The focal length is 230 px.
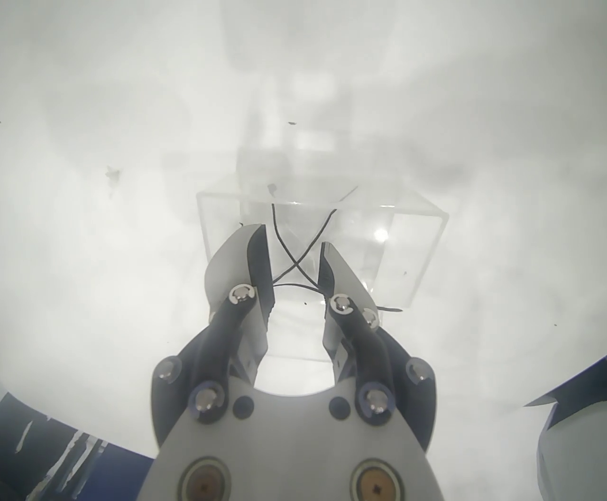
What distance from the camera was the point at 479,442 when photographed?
254 millimetres

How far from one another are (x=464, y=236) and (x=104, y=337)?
30.8 cm

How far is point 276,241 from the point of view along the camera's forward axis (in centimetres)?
13.9

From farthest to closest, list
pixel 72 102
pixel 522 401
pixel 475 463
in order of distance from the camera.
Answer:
pixel 475 463
pixel 522 401
pixel 72 102

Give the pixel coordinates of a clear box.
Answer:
(402, 256)

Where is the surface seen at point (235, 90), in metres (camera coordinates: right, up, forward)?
(-0.027, 0.073, 0.102)

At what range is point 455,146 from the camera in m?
0.105

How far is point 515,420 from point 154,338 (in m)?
0.388

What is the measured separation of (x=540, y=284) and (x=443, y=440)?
0.785 feet

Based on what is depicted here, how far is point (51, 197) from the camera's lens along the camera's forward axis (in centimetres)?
13.6

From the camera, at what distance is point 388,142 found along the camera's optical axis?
0.352 feet

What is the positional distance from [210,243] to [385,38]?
0.444 feet

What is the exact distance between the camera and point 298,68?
0.314 feet

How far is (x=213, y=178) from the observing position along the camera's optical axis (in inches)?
4.84

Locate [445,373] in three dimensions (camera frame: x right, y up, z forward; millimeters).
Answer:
(131, -106, 189)

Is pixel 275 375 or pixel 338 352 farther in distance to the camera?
pixel 275 375

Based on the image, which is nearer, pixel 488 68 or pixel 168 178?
pixel 488 68

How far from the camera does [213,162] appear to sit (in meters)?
0.119
